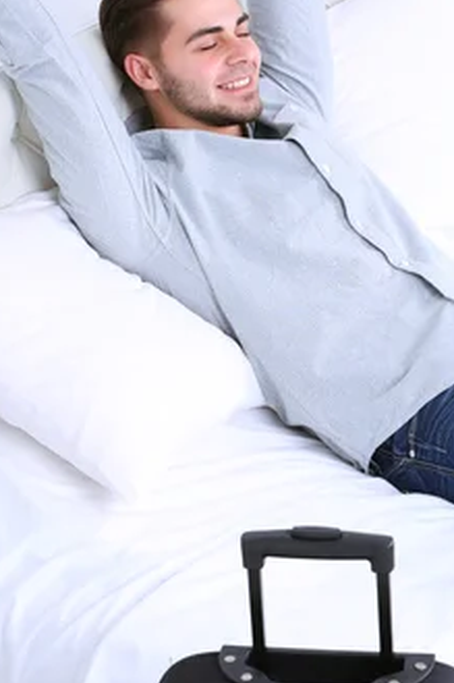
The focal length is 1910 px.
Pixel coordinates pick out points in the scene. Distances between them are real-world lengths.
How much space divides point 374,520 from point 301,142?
55 cm

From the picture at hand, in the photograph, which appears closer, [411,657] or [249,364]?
[411,657]

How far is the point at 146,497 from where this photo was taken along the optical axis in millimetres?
2095

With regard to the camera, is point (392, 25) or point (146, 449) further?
point (392, 25)

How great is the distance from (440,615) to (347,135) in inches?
37.8

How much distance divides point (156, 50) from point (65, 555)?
71 cm

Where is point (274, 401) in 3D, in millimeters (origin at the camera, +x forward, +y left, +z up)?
(2273, -57, -72)

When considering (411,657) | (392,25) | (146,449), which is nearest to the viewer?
(411,657)

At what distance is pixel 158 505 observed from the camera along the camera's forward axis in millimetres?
2093

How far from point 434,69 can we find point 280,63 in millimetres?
299

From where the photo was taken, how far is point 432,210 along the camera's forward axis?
2.62 metres

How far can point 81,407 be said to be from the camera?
2082 mm

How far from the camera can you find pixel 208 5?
2.42 metres

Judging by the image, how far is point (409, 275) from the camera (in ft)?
7.72

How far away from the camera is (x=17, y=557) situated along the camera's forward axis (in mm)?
2049

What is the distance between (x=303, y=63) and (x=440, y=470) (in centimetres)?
66

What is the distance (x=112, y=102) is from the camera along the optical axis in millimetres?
2458

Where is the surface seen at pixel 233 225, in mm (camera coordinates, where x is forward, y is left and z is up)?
(2316, -8, 141)

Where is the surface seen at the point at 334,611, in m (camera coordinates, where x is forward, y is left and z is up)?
(1.90, -0.11, -0.27)

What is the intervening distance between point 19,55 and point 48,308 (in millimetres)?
299

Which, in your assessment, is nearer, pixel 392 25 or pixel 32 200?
pixel 32 200

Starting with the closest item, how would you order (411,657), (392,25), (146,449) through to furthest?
1. (411,657)
2. (146,449)
3. (392,25)

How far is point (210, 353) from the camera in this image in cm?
219
